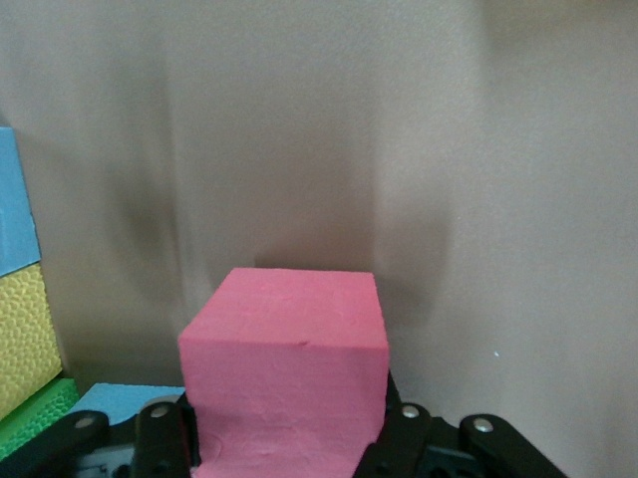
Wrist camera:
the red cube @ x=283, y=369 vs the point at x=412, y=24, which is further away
The point at x=412, y=24.

